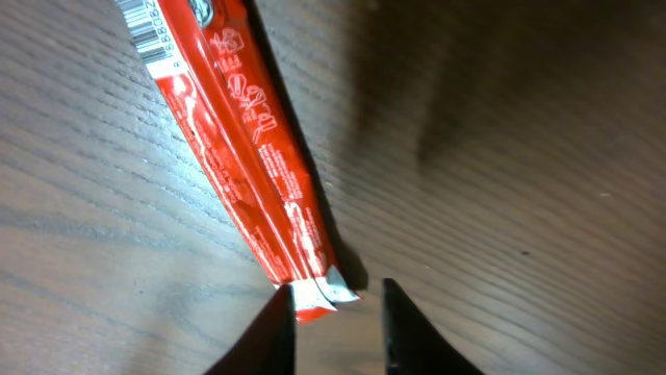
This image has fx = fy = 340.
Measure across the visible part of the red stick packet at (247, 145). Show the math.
Real size ≈ 2.9 cm
Edges: (202, 165), (290, 127)
Apparent size = √((290 - 202)² + (165 - 127)²) = 96 px
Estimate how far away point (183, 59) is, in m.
0.086
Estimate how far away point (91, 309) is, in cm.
16.4
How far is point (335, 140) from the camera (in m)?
0.110
